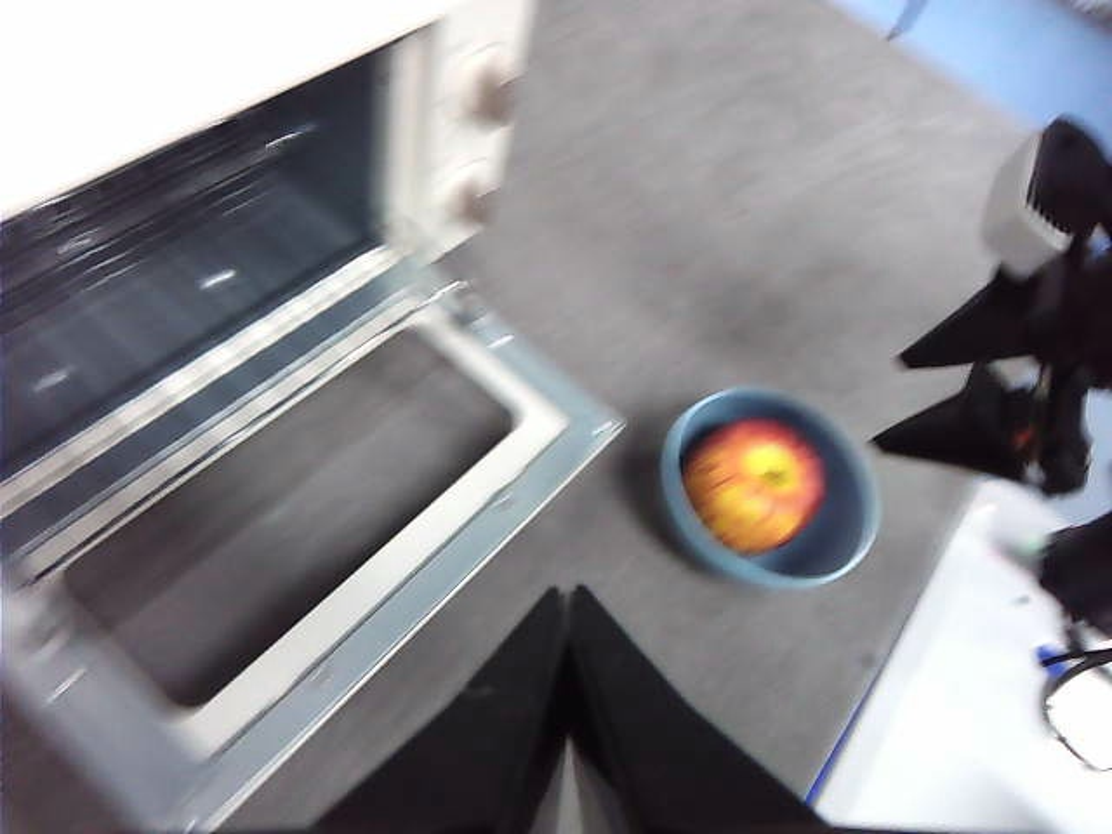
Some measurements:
Of the two objects, the blue bowl at (827, 548) and the apple at (754, 482), the one with the shorter real length is the apple.
Going from the blue bowl at (827, 548) to the apple at (754, 482) in camera left/right, up/down and forward/back terms: 4.6cm to the left, 3.9cm up and 2.1cm back.
